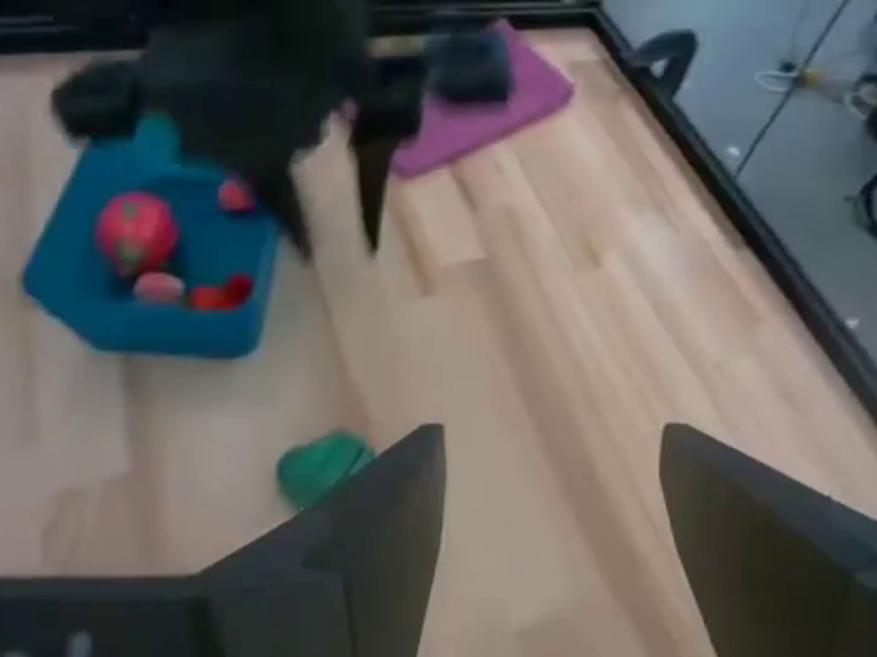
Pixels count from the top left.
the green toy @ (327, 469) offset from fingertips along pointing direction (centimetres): 20.1
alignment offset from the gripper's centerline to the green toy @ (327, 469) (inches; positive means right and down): -4.4, 5.3
